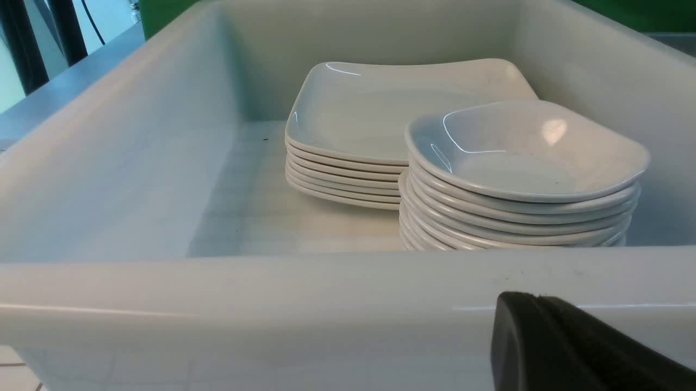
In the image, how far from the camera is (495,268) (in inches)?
5.80

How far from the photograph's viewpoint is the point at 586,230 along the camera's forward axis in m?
0.24

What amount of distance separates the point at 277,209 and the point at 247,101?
8.61 inches

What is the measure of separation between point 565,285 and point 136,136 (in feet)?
0.91

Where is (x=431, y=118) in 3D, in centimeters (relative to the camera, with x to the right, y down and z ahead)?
(5.1, -5.2, 30.6)

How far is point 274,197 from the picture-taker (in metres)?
0.45

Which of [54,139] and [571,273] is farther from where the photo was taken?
[54,139]

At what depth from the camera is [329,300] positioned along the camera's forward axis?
139 mm

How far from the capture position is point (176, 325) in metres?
0.14

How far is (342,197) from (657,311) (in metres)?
0.29

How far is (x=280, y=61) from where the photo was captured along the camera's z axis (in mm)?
580

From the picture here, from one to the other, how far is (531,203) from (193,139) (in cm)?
29.9

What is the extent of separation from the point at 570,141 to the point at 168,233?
277mm

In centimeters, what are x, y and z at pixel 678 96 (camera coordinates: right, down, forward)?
(21.1, -6.8, 31.6)

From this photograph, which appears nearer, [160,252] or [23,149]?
[23,149]

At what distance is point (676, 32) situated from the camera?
60.2 cm

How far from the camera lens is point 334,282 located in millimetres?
145

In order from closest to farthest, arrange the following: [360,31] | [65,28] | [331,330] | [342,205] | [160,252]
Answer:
1. [331,330]
2. [160,252]
3. [342,205]
4. [360,31]
5. [65,28]

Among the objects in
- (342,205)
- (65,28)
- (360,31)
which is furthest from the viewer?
(65,28)

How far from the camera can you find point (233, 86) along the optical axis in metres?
0.57

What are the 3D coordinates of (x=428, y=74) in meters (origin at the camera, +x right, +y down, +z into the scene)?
(0.087, -0.142, 0.548)

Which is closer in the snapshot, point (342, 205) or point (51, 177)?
point (51, 177)

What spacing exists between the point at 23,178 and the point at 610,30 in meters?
0.42
